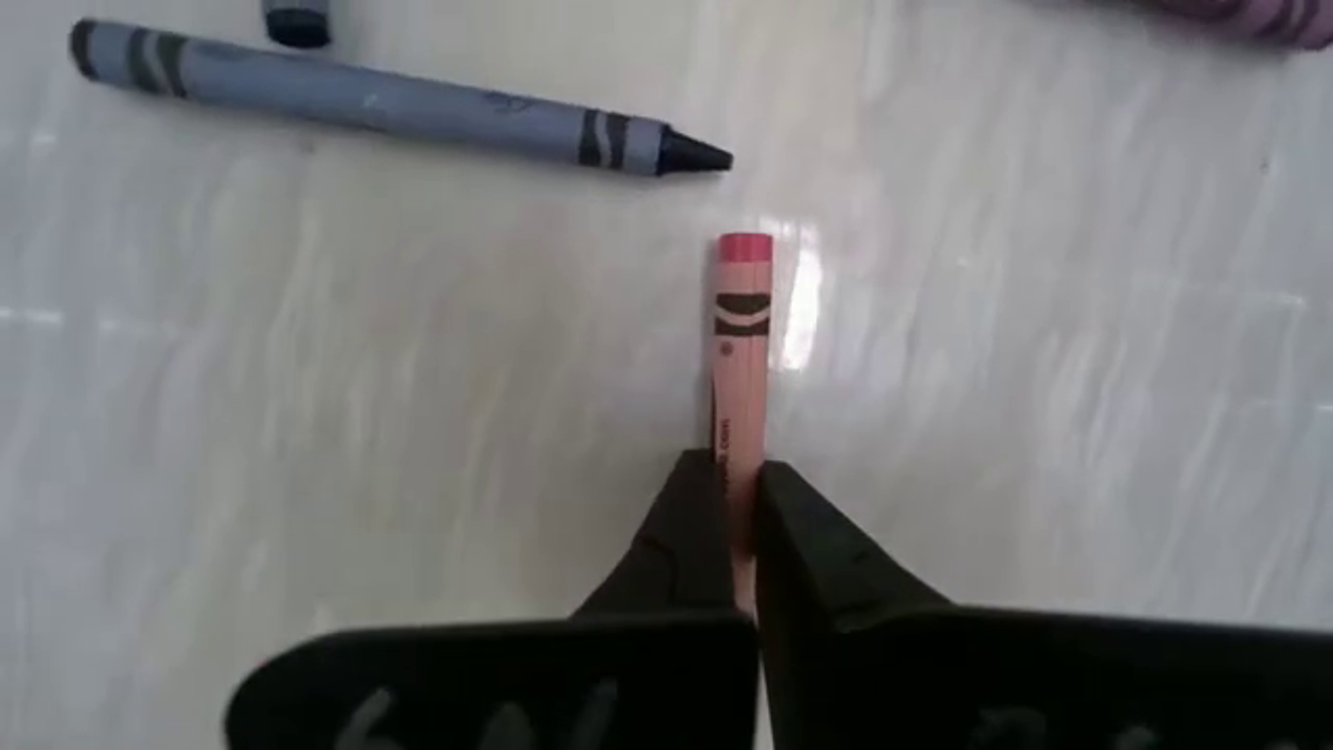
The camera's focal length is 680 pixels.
(1) Find the depth of the grey-blue crayon at [398, 101].
Options: 83 millimeters | 140 millimeters | 49 millimeters
Solution: 83 millimeters
(2) Figure out the length of the grey-blue crayon at [398, 101].
Options: 80 millimeters | 53 millimeters
Solution: 80 millimeters
(3) How far away from the viewer does the single pink crayon at [744, 336] sit?
Options: 53 millimeters | 30 millimeters | 95 millimeters
Solution: 95 millimeters
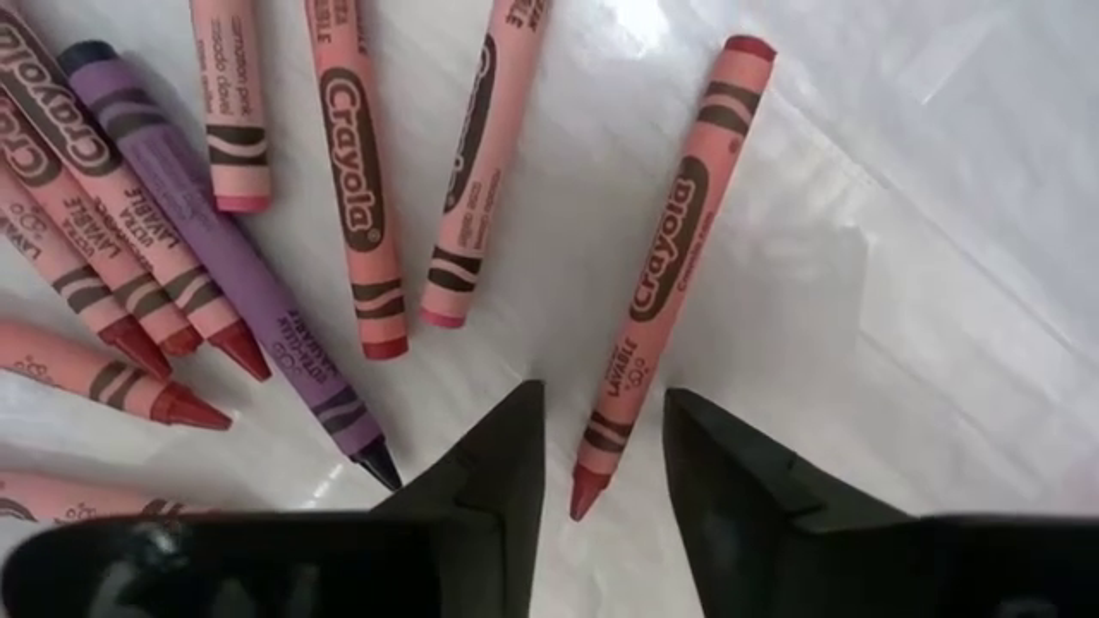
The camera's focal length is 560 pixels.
(4) Find the depth of the purple crayon at [225, 258].
Options: 96 millimeters | 55 millimeters
Solution: 96 millimeters
(5) Figure out the length of the red crayon at [661, 282].
Options: 441 millimeters | 91 millimeters | 260 millimeters | 153 millimeters
Solution: 91 millimeters
(6) How far away from the viewer does the red crayon at [661, 282] sit?
Options: 50 millimeters | 96 millimeters
Solution: 96 millimeters
